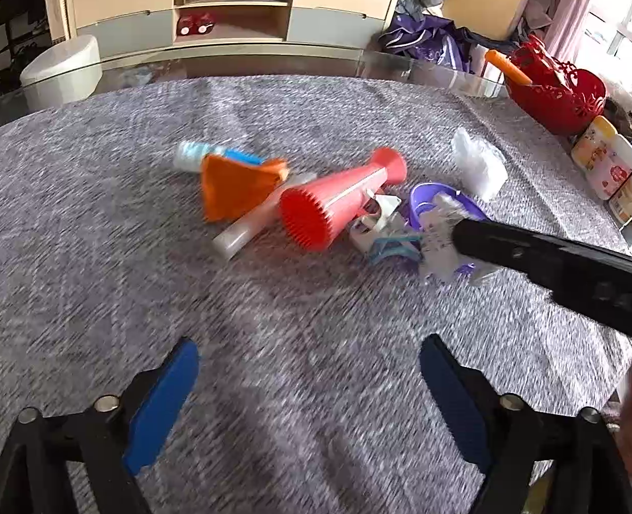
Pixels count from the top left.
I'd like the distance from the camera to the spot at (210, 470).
10 cm
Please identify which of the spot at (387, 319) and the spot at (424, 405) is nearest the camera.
the spot at (424, 405)
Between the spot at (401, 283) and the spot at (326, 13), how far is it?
141 cm
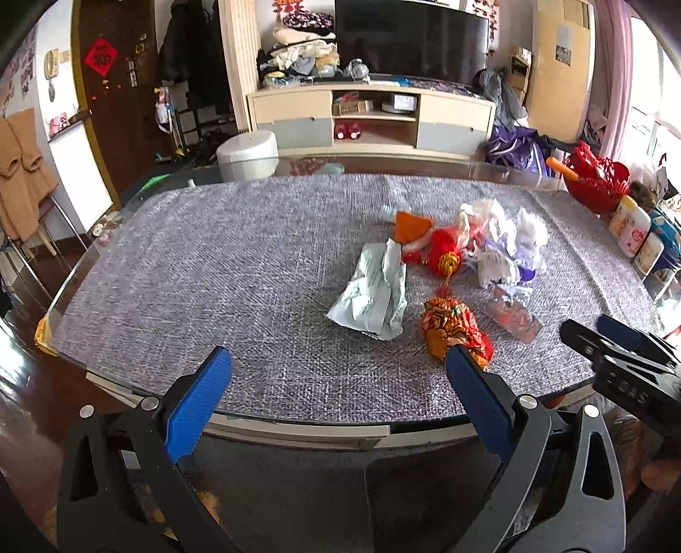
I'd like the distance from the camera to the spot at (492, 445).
6 cm
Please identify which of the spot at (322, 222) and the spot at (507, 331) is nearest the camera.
the spot at (507, 331)
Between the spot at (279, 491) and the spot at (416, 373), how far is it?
45 cm
